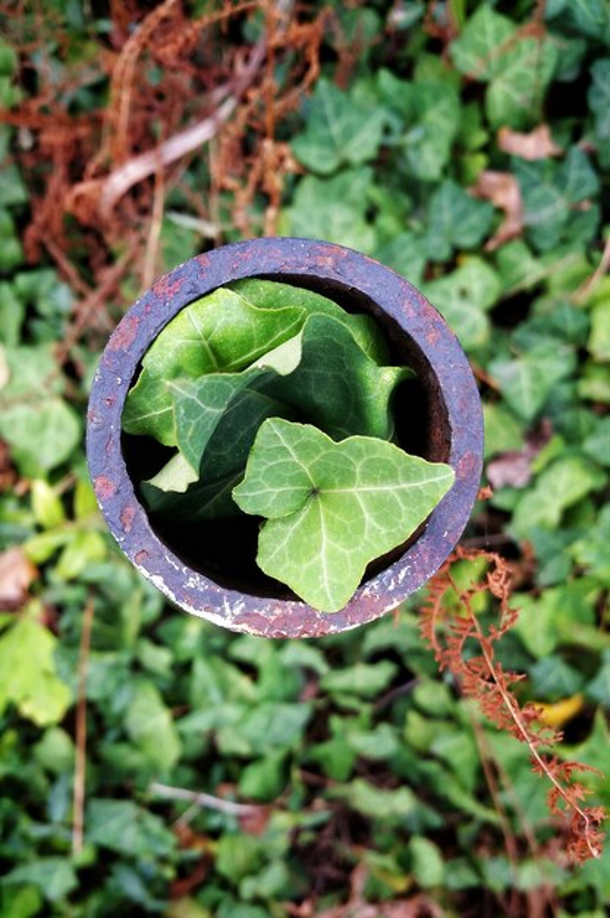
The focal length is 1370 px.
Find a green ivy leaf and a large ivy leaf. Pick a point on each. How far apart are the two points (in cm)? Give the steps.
Green ivy leaf: at (333, 505), depth ≈ 32.2 cm
Large ivy leaf: at (261, 398), depth ≈ 33.1 cm
Gap in the image plane ≈ 3.1 cm
Depth gap = 33.1 − 32.2 = 0.9 cm
Distance = √(gap in the image plane² + depth gap²) = √(3.1² + 0.9²) = 3.2 cm
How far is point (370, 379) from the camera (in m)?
0.327
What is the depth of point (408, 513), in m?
0.309
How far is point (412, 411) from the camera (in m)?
0.357
